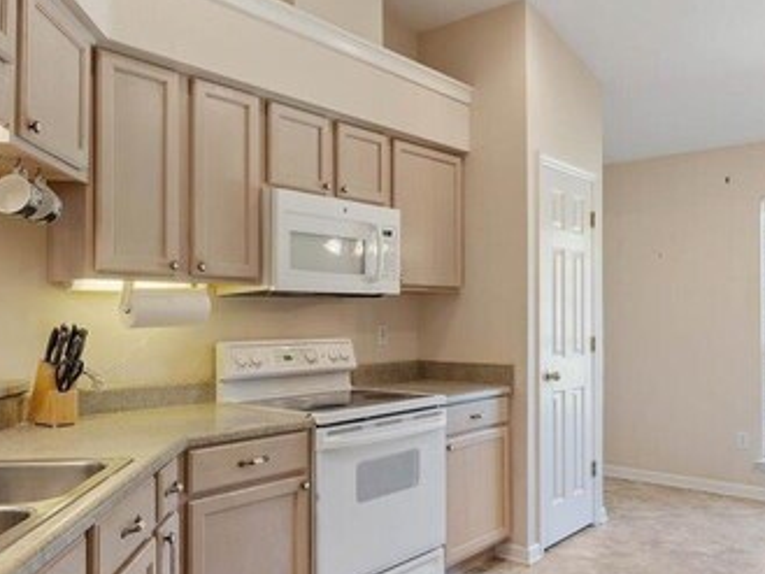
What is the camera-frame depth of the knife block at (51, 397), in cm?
227.9
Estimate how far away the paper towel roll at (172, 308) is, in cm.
250.8
